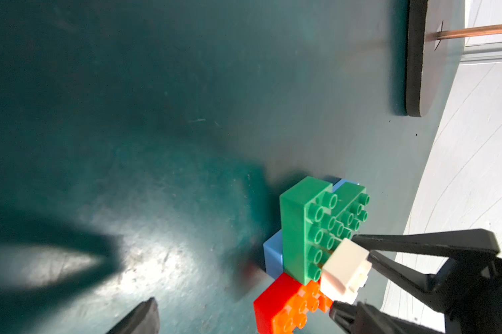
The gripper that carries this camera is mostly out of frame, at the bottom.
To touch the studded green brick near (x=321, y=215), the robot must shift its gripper 38 millimeters to the right, 16 millimeters up and 51 millimeters forward.
